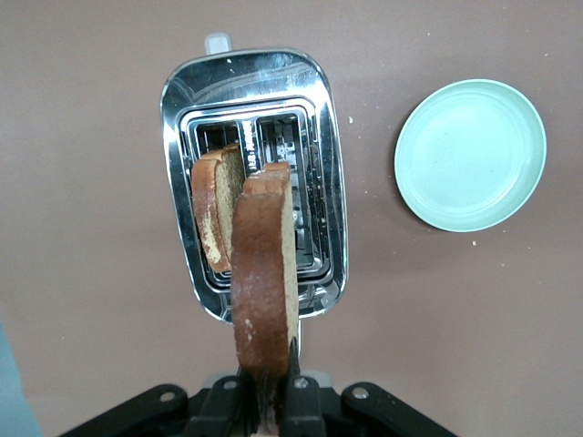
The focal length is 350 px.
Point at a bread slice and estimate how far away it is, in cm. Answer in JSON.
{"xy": [217, 175], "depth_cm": 28.4}
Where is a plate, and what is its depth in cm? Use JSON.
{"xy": [470, 154], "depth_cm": 47.7}
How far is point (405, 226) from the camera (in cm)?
50.6
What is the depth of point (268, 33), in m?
0.45
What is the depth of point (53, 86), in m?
0.46
